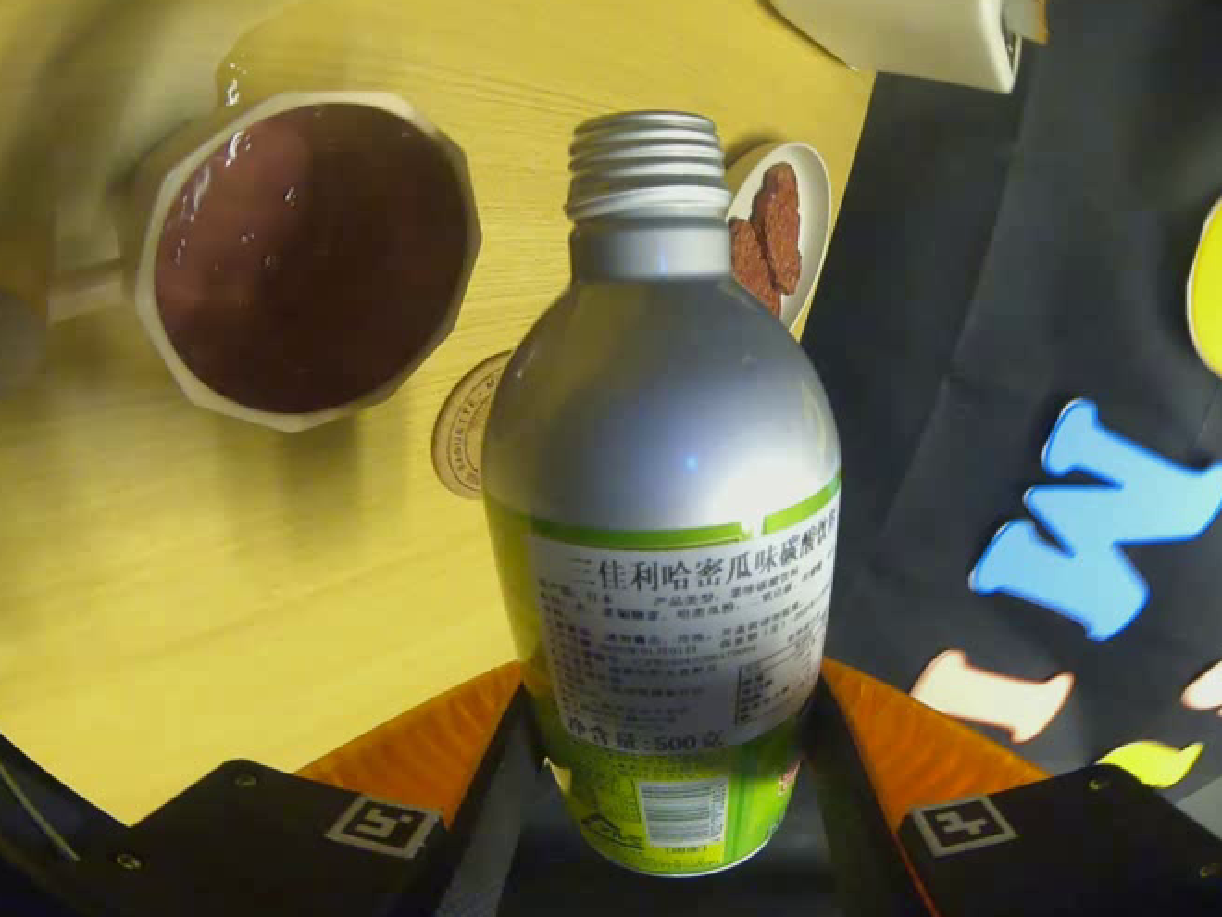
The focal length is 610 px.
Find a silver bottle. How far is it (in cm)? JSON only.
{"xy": [669, 478], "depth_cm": 8.1}
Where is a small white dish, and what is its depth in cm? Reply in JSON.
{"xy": [815, 202], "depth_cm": 51.6}
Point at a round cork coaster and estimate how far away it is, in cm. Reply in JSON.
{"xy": [465, 427], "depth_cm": 32.7}
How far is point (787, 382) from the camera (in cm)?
9.0
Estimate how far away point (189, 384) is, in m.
0.105
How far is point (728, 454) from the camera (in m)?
0.083
